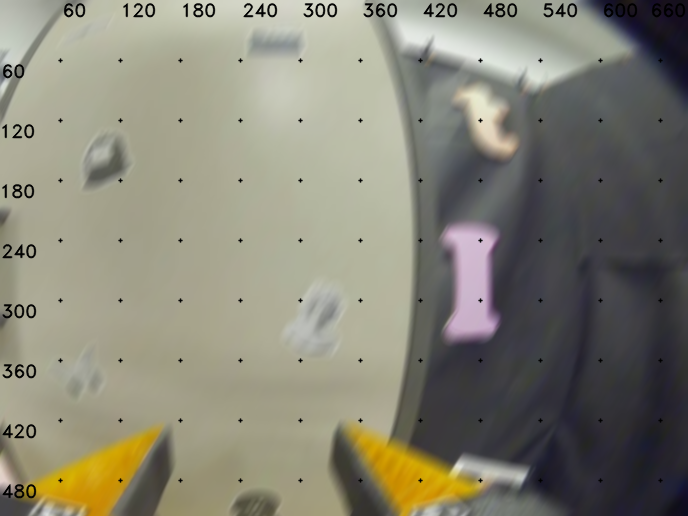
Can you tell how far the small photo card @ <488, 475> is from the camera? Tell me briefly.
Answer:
Around 559 mm.
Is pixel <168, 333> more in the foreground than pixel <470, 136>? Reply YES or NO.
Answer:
YES.
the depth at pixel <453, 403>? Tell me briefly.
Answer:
Pixel <453, 403> sits about 904 mm away.
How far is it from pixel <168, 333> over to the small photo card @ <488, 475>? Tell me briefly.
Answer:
My estimate is 765 mm.
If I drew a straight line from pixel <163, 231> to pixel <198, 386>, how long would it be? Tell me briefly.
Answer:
Around 123 mm, point to point.
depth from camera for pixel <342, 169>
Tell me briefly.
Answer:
About 220 mm from the camera.
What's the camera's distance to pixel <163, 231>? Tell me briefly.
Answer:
About 194 mm from the camera.
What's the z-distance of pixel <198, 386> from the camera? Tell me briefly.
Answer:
197 mm from the camera.
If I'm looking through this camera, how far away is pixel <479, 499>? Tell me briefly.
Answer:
Depth: 70 mm.
